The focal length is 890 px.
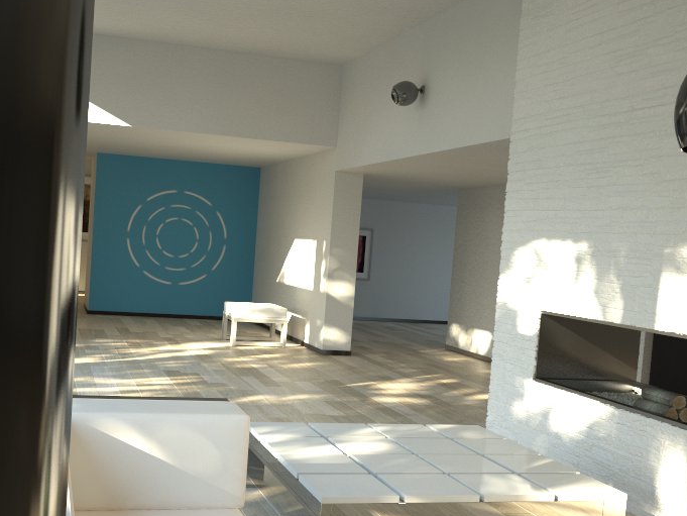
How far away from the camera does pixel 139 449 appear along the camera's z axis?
2.50 meters

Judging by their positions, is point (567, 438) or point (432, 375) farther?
point (432, 375)

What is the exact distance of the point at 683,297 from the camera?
408cm

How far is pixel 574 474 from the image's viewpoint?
369 cm

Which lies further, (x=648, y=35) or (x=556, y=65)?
(x=556, y=65)

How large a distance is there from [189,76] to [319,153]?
5.93 feet

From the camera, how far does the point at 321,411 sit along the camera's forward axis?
6.26 metres

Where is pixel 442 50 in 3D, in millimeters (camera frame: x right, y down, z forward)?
(765, -1609, 7112)

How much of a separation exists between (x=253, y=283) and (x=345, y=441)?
8.87 m

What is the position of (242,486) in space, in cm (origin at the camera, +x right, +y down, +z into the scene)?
(-30, 68, 261)

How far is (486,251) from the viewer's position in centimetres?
1025

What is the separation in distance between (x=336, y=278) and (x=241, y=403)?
11.0 feet

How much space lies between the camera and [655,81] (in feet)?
14.4

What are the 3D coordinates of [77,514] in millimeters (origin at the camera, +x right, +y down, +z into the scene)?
(-742, 714, 2428)

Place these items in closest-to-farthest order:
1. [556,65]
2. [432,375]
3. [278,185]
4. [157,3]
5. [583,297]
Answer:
[583,297]
[556,65]
[157,3]
[432,375]
[278,185]

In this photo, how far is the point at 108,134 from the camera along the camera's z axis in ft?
31.8

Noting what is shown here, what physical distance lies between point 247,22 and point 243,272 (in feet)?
17.6

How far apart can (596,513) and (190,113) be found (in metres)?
6.56

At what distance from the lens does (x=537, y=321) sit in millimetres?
5214

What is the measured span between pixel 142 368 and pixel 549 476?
474cm

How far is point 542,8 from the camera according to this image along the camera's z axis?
214 inches

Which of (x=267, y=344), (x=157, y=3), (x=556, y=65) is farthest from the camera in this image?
(x=267, y=344)

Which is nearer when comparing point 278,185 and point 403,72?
point 403,72
